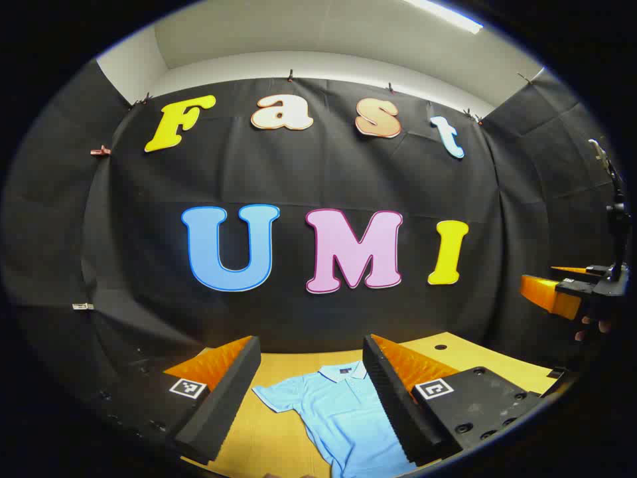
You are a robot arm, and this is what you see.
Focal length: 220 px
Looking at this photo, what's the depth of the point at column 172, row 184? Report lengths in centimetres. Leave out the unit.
62.4

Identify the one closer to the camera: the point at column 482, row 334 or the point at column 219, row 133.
point at column 219, row 133

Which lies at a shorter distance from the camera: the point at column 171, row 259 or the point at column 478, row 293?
point at column 171, row 259

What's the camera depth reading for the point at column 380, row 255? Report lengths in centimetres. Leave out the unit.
72.6

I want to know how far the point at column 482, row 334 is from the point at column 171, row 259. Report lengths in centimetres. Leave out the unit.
147.0

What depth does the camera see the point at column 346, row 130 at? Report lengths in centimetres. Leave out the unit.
73.3

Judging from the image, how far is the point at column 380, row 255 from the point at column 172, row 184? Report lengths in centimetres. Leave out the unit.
80.4

